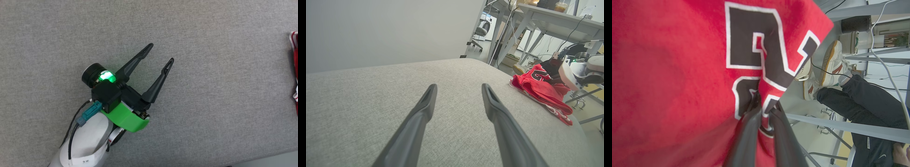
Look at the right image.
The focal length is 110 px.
the depth at the spot at pixel <838, 55>? Report lengths in cm. Round it. Just the number. -> 60
